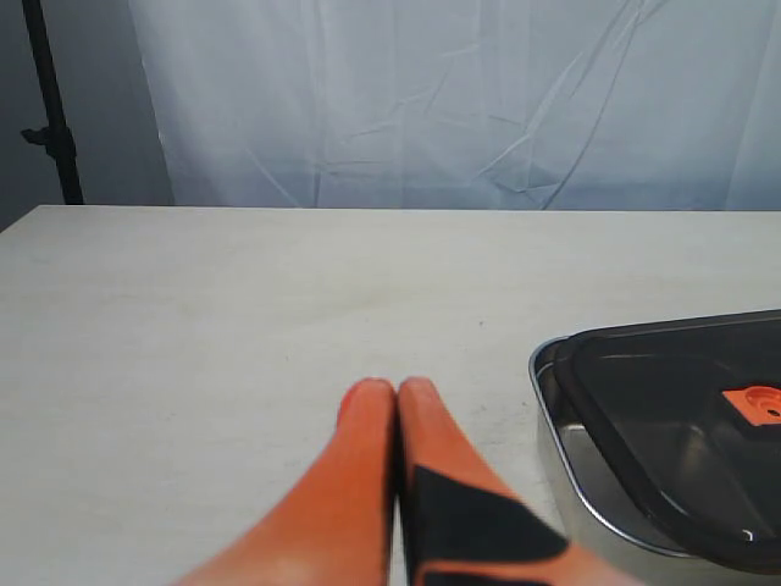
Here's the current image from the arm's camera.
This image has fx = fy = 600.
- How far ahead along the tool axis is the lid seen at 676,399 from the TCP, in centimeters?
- 23.2 cm
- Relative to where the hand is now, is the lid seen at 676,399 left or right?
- Right
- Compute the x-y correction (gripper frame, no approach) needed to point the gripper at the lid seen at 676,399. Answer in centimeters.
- 18.2 cm right, 14.4 cm down
